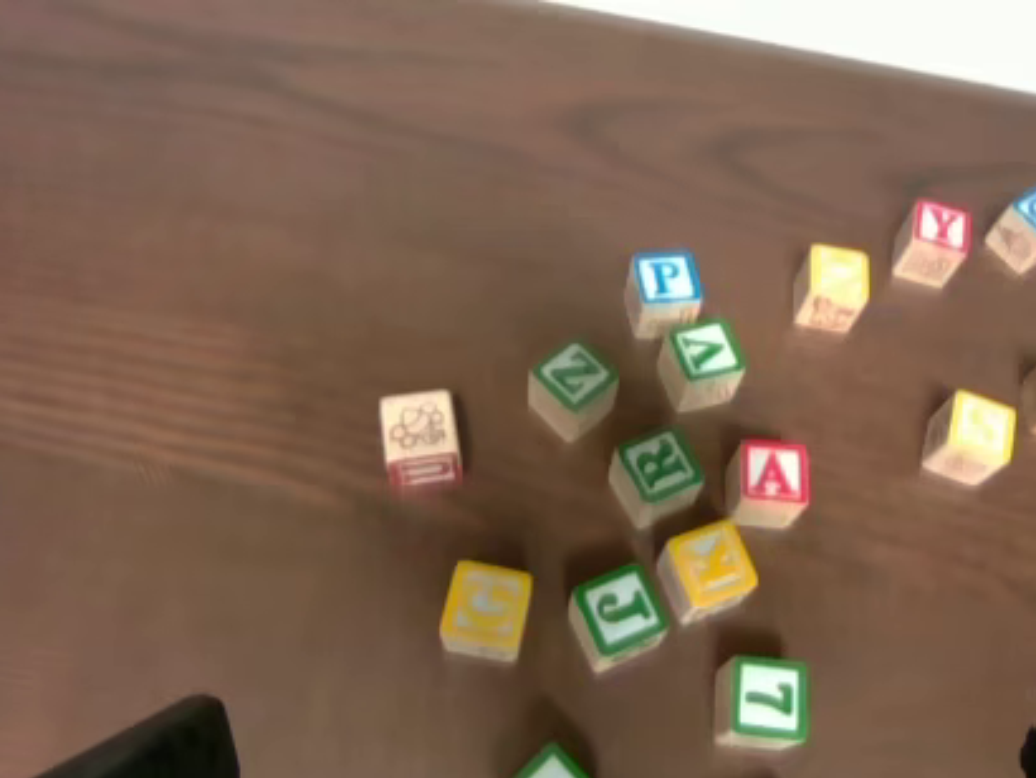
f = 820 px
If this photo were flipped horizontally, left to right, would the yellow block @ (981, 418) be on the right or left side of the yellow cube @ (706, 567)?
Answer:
Left
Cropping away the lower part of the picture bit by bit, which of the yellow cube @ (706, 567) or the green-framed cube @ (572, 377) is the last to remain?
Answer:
The green-framed cube
